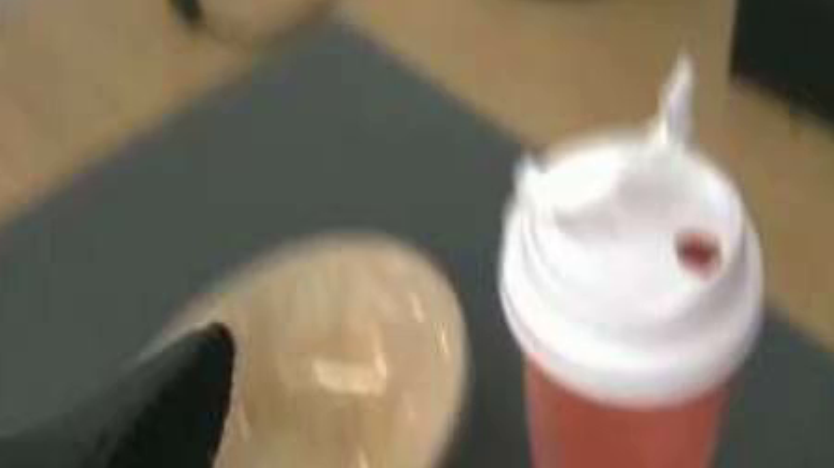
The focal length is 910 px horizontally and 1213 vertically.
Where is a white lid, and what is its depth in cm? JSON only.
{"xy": [616, 306], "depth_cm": 28.3}
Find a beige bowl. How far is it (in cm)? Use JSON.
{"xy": [344, 319], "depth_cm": 47.5}
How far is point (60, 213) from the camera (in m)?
0.617
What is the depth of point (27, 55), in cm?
74.0
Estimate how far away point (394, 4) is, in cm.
78.1
